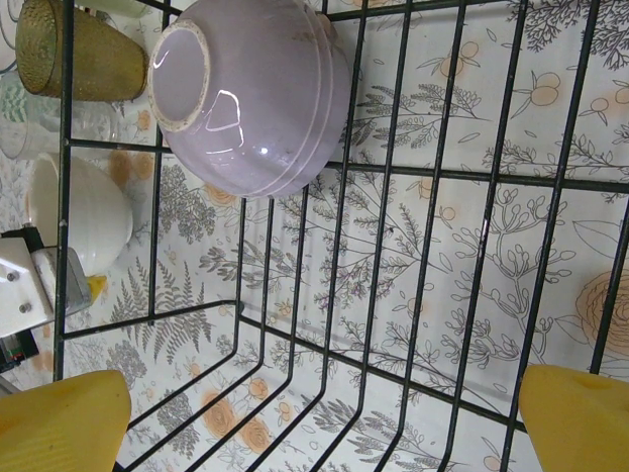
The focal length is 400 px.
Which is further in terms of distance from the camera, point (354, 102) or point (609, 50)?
point (354, 102)

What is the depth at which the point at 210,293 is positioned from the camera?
0.322m

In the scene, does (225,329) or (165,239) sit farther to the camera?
(165,239)

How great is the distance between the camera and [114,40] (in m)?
0.317

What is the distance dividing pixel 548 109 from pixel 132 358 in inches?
15.94

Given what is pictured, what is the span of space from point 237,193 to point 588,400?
180mm

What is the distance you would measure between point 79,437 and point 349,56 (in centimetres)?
22.8

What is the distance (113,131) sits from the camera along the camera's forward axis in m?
0.388

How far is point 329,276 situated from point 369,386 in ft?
0.237

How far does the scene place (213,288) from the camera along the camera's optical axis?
1.047ft

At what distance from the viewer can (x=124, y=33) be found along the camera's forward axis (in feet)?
1.202

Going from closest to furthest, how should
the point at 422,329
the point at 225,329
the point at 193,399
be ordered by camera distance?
1. the point at 422,329
2. the point at 225,329
3. the point at 193,399

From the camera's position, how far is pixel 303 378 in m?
0.272

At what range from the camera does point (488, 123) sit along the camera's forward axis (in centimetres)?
19.5

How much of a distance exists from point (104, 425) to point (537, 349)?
18.6cm

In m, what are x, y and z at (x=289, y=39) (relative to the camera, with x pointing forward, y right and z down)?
(0.179, -0.011, -0.089)

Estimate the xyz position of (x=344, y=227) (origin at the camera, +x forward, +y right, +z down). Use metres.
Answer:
(0.246, 0.019, -0.005)

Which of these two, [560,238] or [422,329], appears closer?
[560,238]

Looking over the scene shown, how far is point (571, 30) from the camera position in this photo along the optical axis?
0.567 feet

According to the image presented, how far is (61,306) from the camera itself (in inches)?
7.20

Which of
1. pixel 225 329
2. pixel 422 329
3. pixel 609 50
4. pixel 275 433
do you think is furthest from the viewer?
pixel 225 329

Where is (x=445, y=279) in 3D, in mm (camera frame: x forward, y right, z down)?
(212, 71, 24)

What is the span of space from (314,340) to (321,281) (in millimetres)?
41
